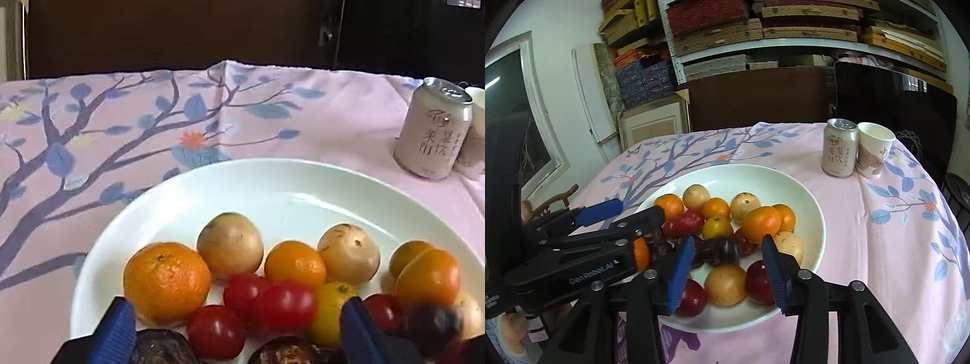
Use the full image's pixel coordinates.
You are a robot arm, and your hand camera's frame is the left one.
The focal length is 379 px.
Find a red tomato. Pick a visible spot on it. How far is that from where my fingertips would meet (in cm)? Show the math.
Where the fingertips would meet: pixel (235, 308), depth ≈ 13.1 cm
Red tomato: pixel (215, 331), depth ≈ 17.6 cm
Ahead = object depth − fingertip depth = 17.6 − 13.1 = 4.5 cm
Right of the fingertips ≈ -0.9 cm
Down from the fingertips ≈ 2.4 cm
Total distance = √(ahead² + right² + down²) = √(4.5² + (-0.9)² + 2.4²) = 5.2 cm
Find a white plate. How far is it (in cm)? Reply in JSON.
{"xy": [304, 191], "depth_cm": 28.4}
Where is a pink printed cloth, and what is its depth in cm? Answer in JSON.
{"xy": [9, 198], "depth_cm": 27.2}
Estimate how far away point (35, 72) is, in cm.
90.6
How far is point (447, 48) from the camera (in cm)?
93.8
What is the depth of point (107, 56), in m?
0.933
